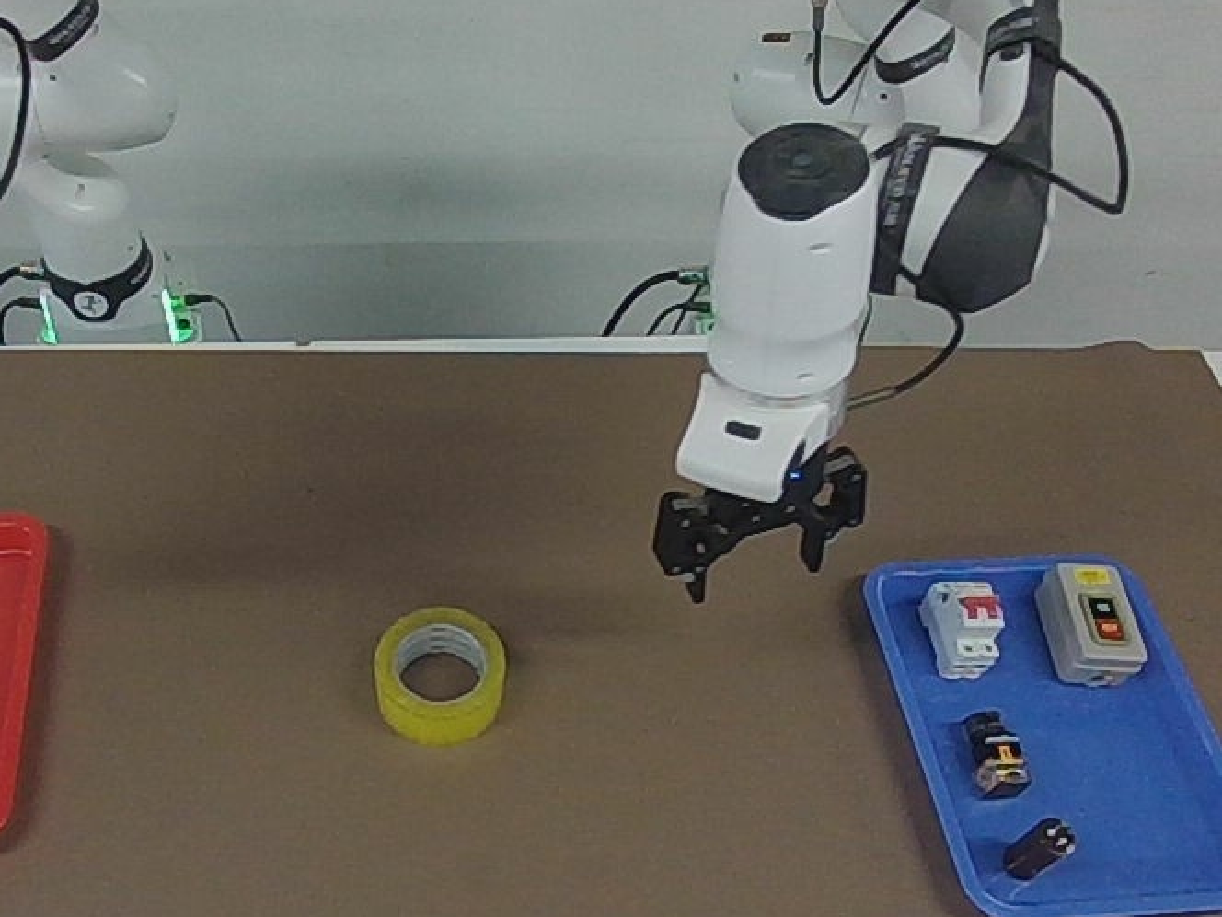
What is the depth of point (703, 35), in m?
1.621
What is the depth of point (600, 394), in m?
1.213
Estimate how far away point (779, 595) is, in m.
1.069
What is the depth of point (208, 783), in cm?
94.1
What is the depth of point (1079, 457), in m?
1.168
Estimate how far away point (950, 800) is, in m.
0.913
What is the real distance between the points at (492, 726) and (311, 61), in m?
1.108
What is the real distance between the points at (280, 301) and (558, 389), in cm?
91.6
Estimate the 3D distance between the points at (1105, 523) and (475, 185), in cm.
109.3
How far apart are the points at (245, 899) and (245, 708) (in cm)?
17.0
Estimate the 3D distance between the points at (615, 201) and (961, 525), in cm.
95.8
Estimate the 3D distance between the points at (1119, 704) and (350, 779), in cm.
67.7
